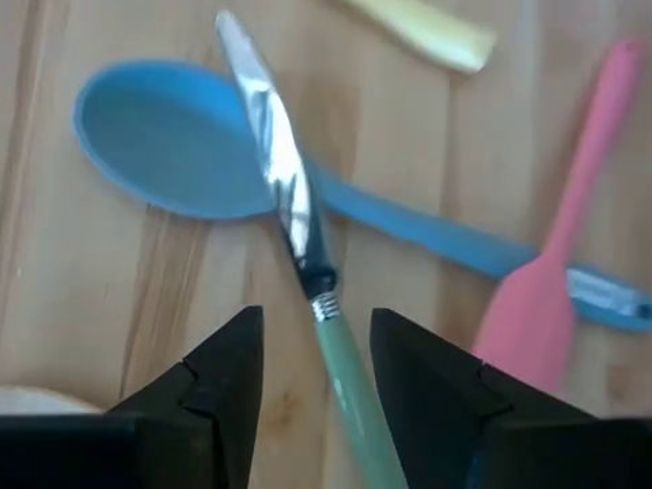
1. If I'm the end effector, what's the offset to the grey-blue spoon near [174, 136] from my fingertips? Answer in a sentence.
The grey-blue spoon near [174, 136] is 5.1 centimetres to the left, 3.8 centimetres up and 7.8 centimetres forward.
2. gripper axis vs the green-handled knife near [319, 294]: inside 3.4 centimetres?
Yes
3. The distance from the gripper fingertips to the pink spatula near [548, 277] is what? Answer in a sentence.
Distance is 12.6 centimetres.
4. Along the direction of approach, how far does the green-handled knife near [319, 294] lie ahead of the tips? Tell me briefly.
6.0 centimetres.
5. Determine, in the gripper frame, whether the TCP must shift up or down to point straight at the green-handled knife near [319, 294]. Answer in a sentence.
To aim directly at the green-handled knife near [319, 294], the end effector must shift, in its own frame, down.
